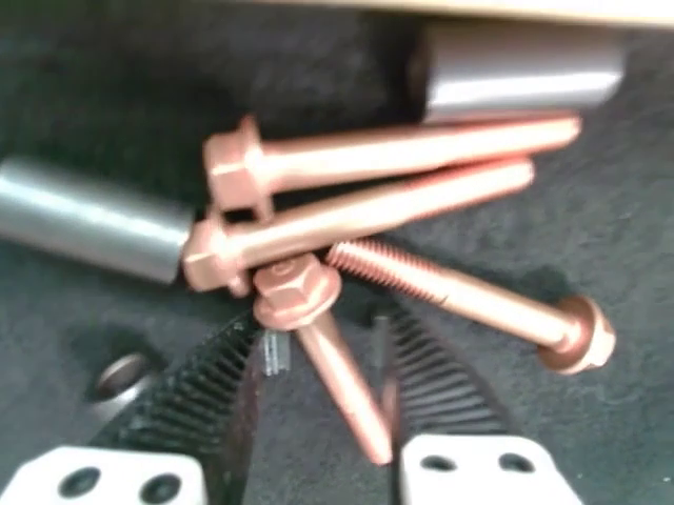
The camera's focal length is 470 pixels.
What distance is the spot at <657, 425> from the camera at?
5.7 in
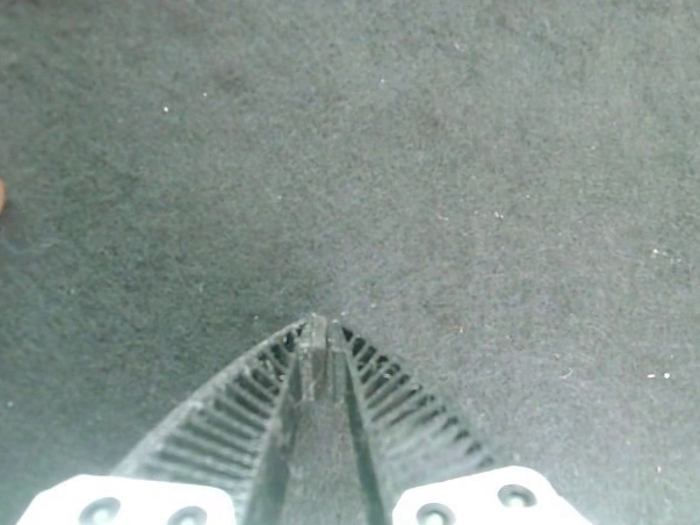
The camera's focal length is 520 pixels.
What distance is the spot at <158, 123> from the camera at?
5.4 in
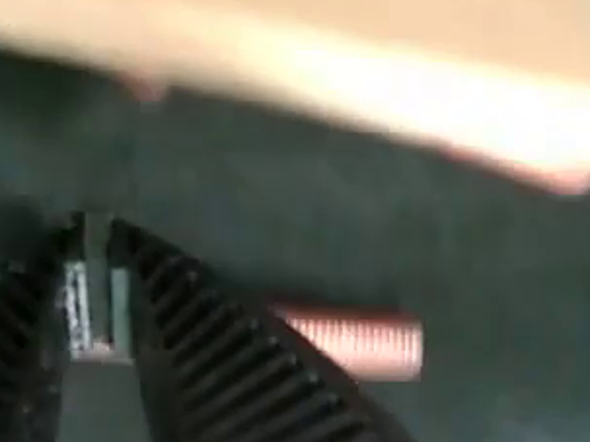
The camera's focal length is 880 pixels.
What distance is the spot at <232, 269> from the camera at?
6.4 in
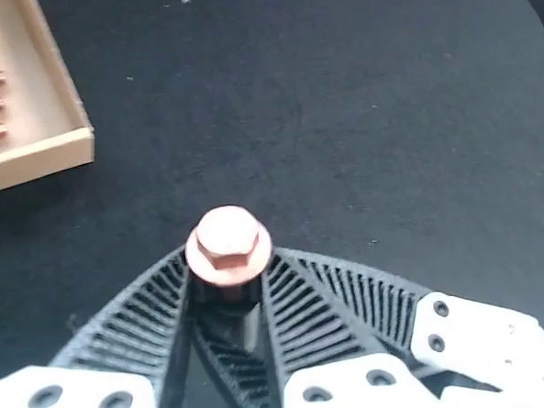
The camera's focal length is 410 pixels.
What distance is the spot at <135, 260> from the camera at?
11.3 in
